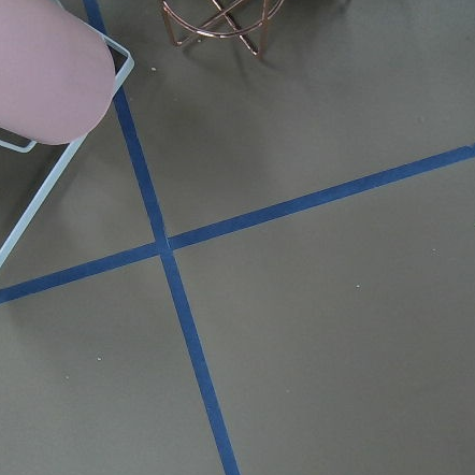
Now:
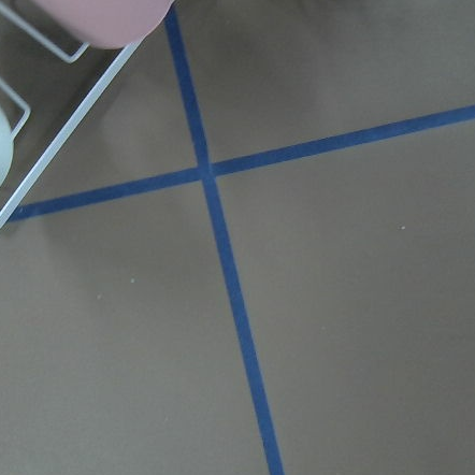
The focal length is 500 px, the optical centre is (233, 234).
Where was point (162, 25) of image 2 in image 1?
[111, 111]
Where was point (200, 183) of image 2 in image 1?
[158, 257]
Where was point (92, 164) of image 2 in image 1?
[54, 247]
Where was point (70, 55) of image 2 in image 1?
[23, 147]
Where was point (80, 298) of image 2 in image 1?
[49, 379]
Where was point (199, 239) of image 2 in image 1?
[162, 312]
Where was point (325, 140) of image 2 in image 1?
[277, 206]
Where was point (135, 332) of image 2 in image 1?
[106, 408]
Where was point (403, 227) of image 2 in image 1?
[360, 285]
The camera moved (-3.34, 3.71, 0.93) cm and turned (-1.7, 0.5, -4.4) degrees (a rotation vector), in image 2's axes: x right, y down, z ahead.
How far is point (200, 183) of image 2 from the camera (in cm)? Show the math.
Same point in image 1: (158, 257)
Lens distortion: small
With the camera's turn undone = (158, 257) rotated by (1.7, -0.5, 4.4) degrees = (153, 236)
Shift in y = 236 - 183 = 53 px
Pixels from centre = 236 - 234 = 2 px
Depth = (focal length * move down - pixels from centre * move ahead) / shift = (500 * 3.71 - 2 * 0.93) / 53 = (1855 - 1.86) / 53 = 1853.14 / 53 = 35.0 cm
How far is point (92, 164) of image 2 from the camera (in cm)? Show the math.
Same point in image 1: (54, 247)
Lens distortion: small
With the camera's turn undone = (54, 247) rotated by (1.7, -0.5, 4.4) degrees = (49, 218)
Shift in y = 218 - 164 = 54 px
Pixels from centre = 218 - 234 = -16 px
Depth = (focal length * move down - pixels from centre * move ahead) / shift = (500 * 3.71 - (-16) * 0.93) / 54 = (1855 - (-14.88)) / 54 = 1869.88 / 54 = 34.6 cm
